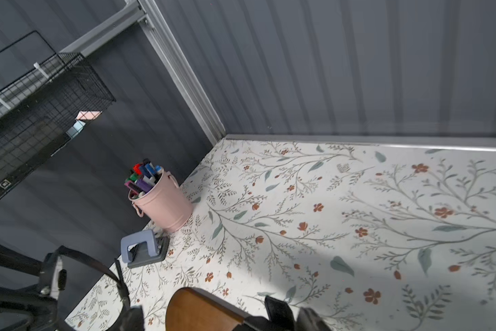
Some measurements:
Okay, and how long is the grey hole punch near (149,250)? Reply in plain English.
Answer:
The length of the grey hole punch near (149,250) is about 4.4 in.
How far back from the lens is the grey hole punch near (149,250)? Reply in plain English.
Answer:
The z-distance from the camera to the grey hole punch near (149,250) is 18.8 in.
